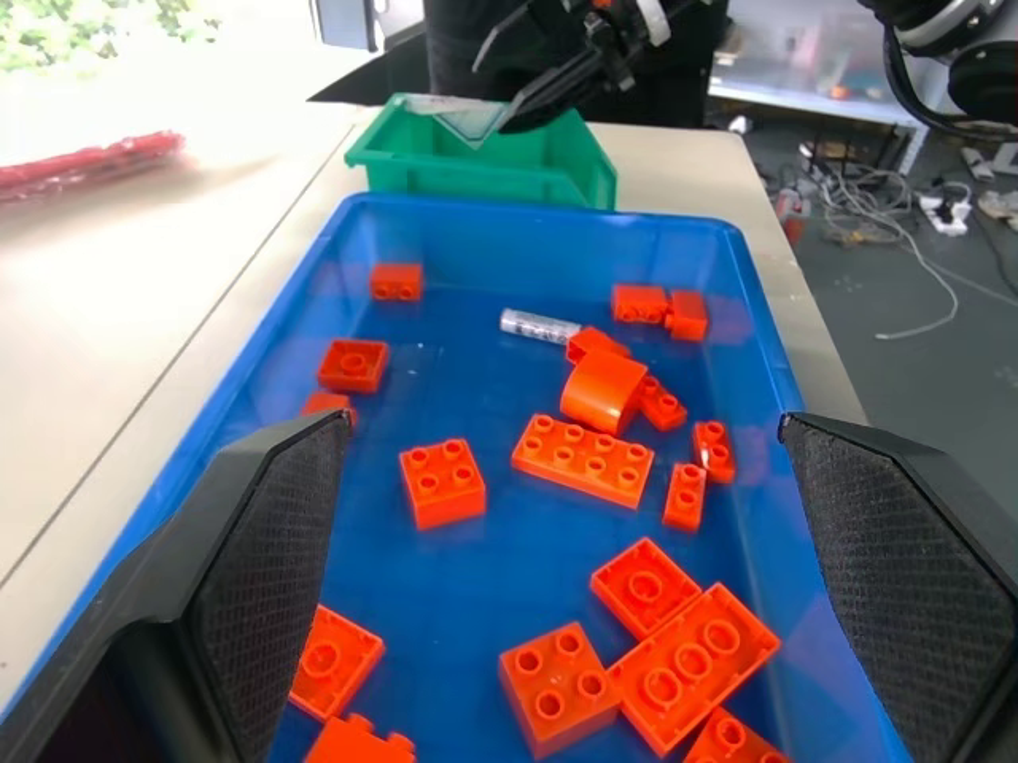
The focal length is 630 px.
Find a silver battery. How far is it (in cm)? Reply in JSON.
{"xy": [525, 325], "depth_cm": 35.4}
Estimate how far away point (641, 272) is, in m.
0.38
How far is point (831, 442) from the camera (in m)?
0.09
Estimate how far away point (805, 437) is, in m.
0.09
